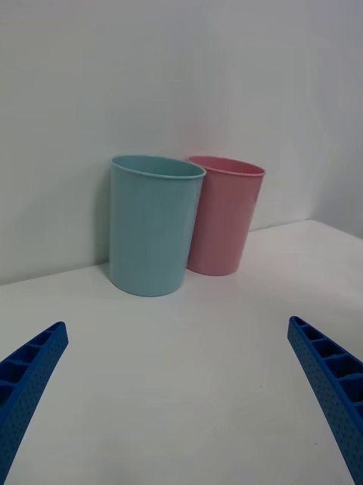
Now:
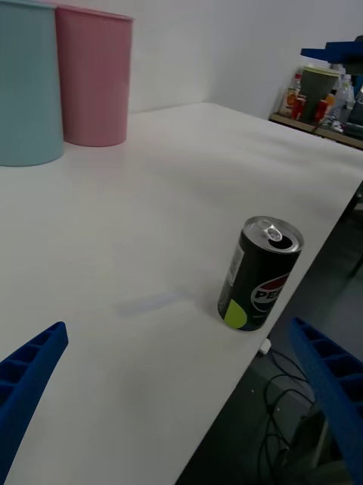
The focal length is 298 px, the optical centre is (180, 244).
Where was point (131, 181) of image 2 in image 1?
[250, 325]
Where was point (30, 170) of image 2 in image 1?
[156, 303]
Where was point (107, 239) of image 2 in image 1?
[235, 411]
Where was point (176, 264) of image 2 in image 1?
[315, 466]
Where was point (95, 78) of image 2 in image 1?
[224, 221]
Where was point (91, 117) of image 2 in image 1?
[213, 251]
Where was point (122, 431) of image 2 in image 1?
out of view
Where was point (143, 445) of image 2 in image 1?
out of view
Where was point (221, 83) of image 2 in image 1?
[326, 202]
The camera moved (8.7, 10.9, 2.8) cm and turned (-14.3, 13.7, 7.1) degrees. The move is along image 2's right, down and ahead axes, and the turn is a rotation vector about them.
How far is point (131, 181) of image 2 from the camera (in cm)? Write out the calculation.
Same point in image 1: (250, 325)
Lens distortion: small
Corrected for the turn = (250, 325) rotated by (14.3, -13.7, -7.1) degrees = (181, 243)
Disparity in y = 243 - 181 = 62 px
Pixels from centre = 243 - 244 = -1 px
Depth = (focal length × move down - pixels from centre × move ahead) / disparity = (298 × 10.9 - (-1) × 2.8) / 62 = (3248.2 - (-2.8)) / 62 = 3251 / 62 = 52.4 cm
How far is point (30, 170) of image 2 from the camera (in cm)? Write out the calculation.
Same point in image 1: (156, 303)
Lens distortion: small
Corrected for the turn = (156, 303) rotated by (14.3, -13.7, -7.1) degrees = (86, 236)
Disparity in y = 236 - 170 = 66 px
Pixels from centre = 236 - 244 = -8 px
Depth = (focal length × move down - pixels from centre × move ahead) / disparity = (298 × 10.9 - (-8) × 2.8) / 66 = (3248.2 - (-22.4)) / 66 = 3270.6 / 66 = 49.6 cm
